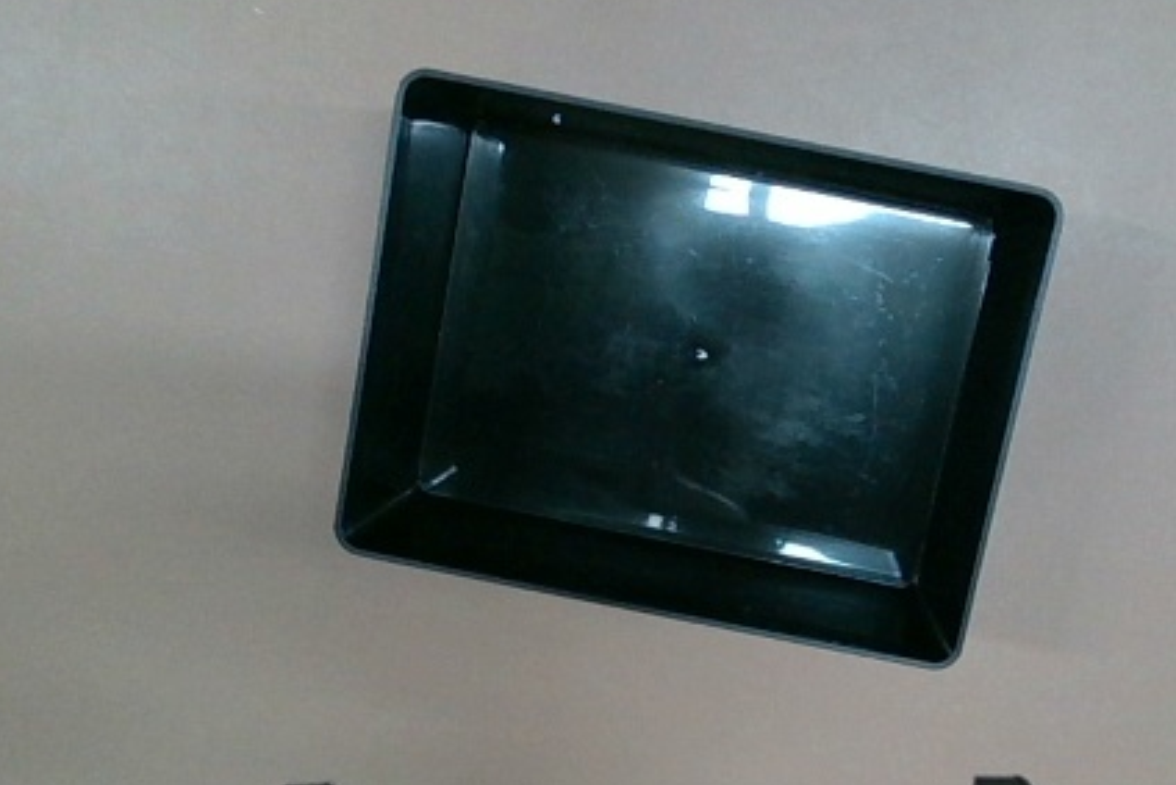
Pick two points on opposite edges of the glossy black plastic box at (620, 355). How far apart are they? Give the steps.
Physical size: about 32.4 cm
Opposite edges: (369, 306), (1006, 432)
Apparent size = sqrt((1006 - 369)^2 + (432 - 306)^2) = 649 px
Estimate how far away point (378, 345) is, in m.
0.536
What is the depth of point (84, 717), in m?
0.661
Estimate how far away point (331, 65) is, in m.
0.608
